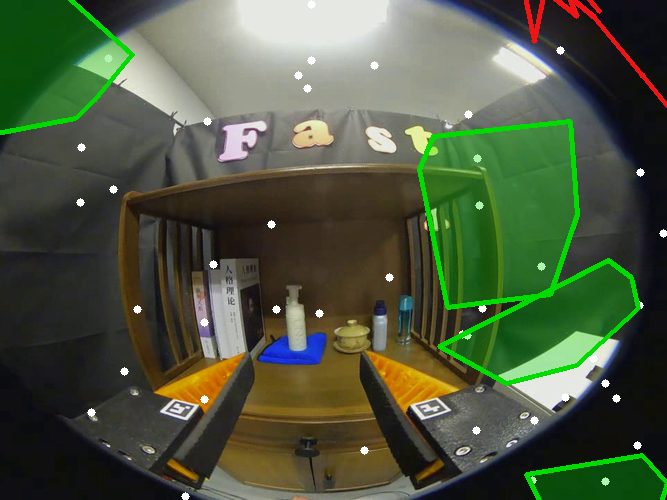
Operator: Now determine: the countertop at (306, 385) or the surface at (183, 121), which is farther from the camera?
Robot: The surface at (183, 121)
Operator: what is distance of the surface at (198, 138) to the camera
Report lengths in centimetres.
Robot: 101.0 centimeters
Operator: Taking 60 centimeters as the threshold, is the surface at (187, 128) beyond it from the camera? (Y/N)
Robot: Y
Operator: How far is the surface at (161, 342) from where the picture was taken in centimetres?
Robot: 66.3 centimeters
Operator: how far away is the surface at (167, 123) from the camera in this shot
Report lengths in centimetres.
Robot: 90.4 centimeters
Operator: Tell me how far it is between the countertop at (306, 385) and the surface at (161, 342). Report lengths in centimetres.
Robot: 75.5 centimeters
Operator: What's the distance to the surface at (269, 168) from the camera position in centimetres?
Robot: 109.5 centimeters
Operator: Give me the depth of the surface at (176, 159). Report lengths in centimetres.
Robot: 93.5 centimeters
